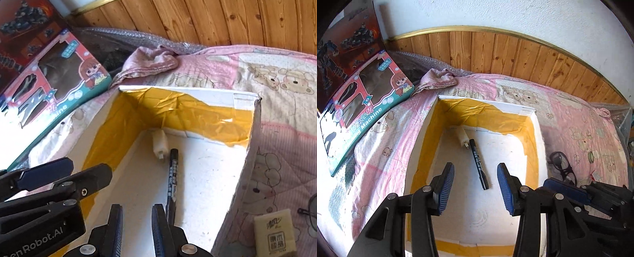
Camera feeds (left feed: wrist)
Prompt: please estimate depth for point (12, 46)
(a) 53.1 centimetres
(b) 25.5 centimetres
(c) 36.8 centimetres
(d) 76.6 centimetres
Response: (a) 53.1 centimetres

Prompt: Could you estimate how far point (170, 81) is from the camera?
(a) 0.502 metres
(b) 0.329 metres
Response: (a) 0.502 metres

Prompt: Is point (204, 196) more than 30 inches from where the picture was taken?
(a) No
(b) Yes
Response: (a) No

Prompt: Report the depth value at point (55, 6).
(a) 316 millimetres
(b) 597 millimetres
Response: (b) 597 millimetres

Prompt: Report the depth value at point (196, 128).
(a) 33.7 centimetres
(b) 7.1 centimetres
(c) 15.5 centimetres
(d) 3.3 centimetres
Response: (a) 33.7 centimetres

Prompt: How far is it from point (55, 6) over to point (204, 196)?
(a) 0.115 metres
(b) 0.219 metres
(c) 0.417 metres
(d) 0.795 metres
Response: (d) 0.795 metres

